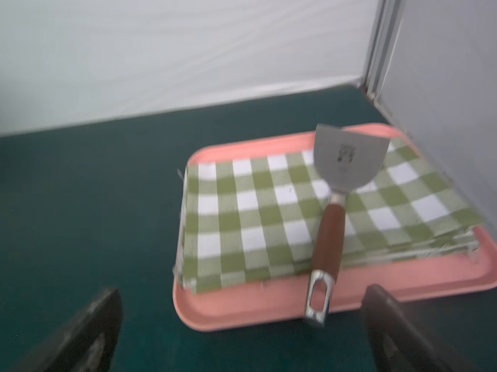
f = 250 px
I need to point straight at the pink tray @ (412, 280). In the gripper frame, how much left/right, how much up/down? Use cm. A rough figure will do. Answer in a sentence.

Move the gripper 15 centimetres to the right and 10 centimetres down.

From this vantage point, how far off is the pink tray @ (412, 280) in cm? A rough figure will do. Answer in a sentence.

The pink tray @ (412, 280) has a depth from the camera of 22 centimetres.

